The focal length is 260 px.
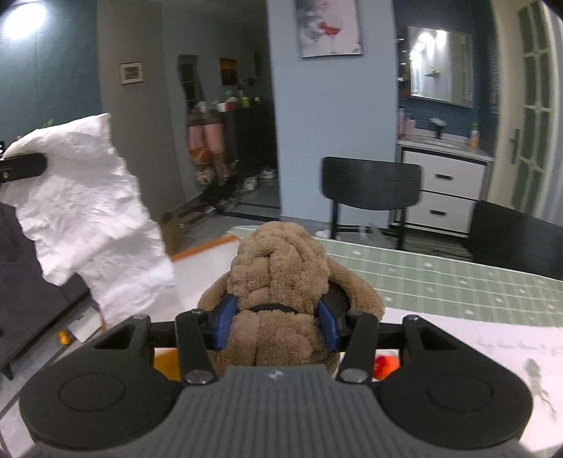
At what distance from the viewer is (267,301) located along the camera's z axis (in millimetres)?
120

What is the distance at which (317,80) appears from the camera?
5.289ft

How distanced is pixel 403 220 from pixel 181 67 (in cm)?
257.4

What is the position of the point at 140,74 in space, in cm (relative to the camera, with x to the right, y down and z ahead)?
(-123.2, -145.1, 178.2)

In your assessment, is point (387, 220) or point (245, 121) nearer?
point (387, 220)

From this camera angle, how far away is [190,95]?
2.437 m

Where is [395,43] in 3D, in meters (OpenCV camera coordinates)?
(0.771, -1.275, 1.257)

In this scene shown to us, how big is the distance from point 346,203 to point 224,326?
968mm

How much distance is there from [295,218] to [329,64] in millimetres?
1308

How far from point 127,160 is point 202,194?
1.002 m

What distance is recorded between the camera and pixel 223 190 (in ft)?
9.342

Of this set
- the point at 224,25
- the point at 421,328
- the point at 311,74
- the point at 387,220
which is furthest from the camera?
the point at 224,25

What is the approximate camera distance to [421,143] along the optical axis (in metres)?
1.626

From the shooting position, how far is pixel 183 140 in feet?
8.301

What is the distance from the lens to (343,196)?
1.003 meters

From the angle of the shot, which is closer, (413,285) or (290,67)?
(413,285)

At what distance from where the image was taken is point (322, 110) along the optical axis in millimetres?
1726

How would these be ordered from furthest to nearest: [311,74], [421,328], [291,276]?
[311,74] > [291,276] > [421,328]

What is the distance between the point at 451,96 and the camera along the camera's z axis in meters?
1.653

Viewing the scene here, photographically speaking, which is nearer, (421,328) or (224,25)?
(421,328)

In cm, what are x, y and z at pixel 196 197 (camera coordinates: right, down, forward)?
(-91.5, -45.1, 282.4)

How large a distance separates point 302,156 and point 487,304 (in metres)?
1.749

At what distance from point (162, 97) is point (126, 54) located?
1.984 feet
